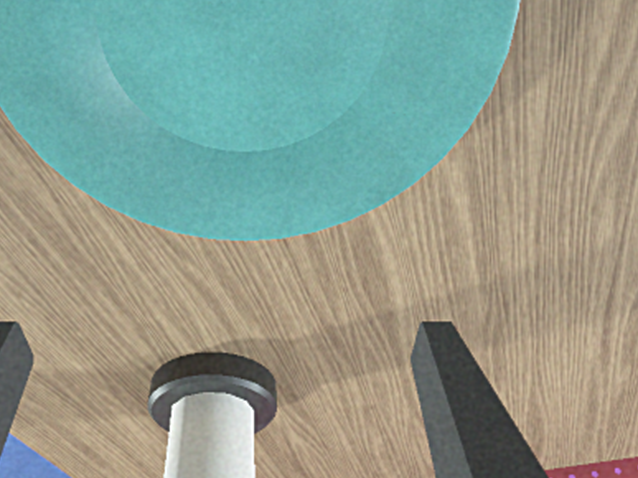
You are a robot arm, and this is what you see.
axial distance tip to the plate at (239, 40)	13.4 centimetres
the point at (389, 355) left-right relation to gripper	right
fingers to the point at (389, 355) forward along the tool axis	15.0 centimetres
